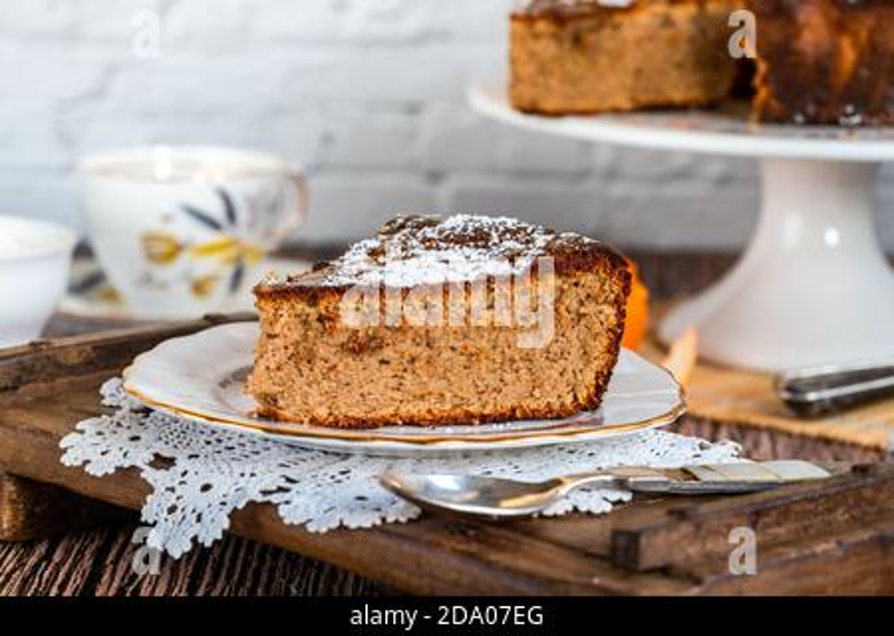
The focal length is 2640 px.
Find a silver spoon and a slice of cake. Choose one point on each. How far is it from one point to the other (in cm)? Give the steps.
Silver spoon: pixel (622, 477), depth ≈ 76.8 cm
Slice of cake: pixel (444, 326), depth ≈ 81.3 cm
Gap across the image ≈ 6.8 cm
Depth gap = 81.3 - 76.8 = 4.5 cm
Straight-line distance = √(gap across the image² + depth gap²) = √(6.8² + 4.5²) = 8.2 cm
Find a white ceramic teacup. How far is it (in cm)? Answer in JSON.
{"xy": [187, 221], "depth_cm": 117.3}
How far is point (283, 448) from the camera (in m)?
0.811
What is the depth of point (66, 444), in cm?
81.9
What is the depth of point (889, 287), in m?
1.176
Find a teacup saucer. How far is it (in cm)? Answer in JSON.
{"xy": [114, 309], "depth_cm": 119.0}
